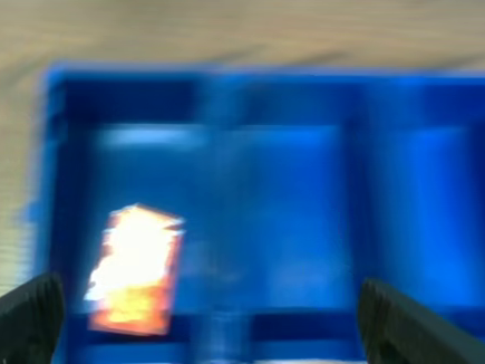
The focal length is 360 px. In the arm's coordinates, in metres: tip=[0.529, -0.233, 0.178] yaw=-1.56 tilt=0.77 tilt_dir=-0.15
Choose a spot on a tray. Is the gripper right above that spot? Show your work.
Tray: pixel (301, 185)
Where the gripper would land: (179, 281)
Gap right in the image ≈ 0.092 m
Gap up in the image ≈ 0.074 m
Image right, in the arm's axes = (cos(yaw), sin(yaw)) = (cos(-1.56), sin(-1.56)) = (0.011, -1.000)
Image up, in the arm's axes = (-sin(yaw), cos(yaw)) = (1.000, 0.011)
Move = gap right * image right + gap up * image up = 0.092 * (0.011, -1.000) + 0.074 * (1.000, 0.011) = (0.075, -0.091) m
Target = tip + move = (0.529, -0.233) + (0.075, -0.091) = (0.604, -0.324) m
Distance to move = sqrt(0.075^2 + (-0.091)^2) = 0.118 m
Lined up (within 0.02 m)? 0.118 >= 0.02, so no
